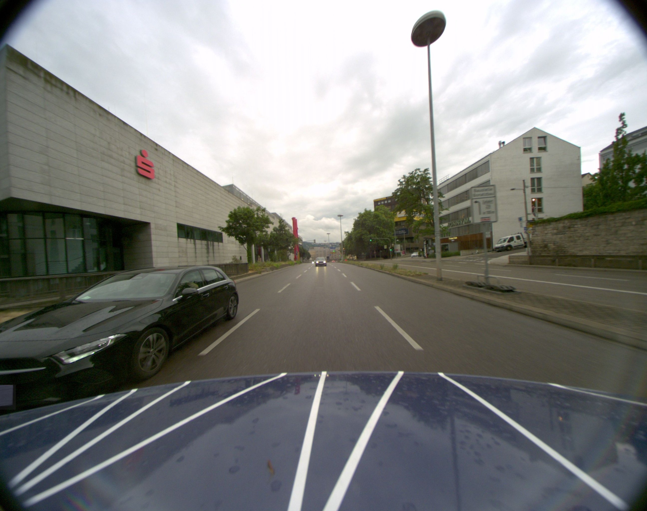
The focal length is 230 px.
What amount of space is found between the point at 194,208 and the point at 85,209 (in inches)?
484

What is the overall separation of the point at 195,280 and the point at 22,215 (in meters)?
22.1

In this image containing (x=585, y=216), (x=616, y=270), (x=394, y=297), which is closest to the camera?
(x=394, y=297)

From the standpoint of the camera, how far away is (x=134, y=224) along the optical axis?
780 inches

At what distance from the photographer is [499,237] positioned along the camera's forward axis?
122 feet

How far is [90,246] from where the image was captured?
610 inches

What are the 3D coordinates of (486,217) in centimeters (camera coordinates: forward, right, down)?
(750, 535, -134)

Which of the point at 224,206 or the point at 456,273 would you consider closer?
the point at 456,273

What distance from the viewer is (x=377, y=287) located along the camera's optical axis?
10.5 meters

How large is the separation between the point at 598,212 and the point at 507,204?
74.8 feet

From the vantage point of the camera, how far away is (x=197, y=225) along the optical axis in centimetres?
2671

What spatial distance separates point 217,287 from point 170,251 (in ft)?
68.1

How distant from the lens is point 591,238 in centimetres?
1750

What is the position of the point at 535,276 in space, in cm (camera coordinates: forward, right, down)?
(1176, 1093, 95)

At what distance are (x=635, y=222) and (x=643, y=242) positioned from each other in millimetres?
1374

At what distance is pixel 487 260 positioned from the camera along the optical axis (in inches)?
955

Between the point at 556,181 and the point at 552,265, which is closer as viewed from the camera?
the point at 552,265

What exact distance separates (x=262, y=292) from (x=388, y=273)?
30.8ft

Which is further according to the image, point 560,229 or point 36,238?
point 560,229

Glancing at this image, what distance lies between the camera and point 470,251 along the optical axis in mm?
37552

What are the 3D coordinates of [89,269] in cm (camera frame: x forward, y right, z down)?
(1581, -1640, 78)

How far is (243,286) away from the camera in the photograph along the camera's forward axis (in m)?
12.7

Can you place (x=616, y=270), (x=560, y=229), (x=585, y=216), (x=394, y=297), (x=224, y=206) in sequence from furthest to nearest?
(x=224, y=206), (x=560, y=229), (x=585, y=216), (x=616, y=270), (x=394, y=297)
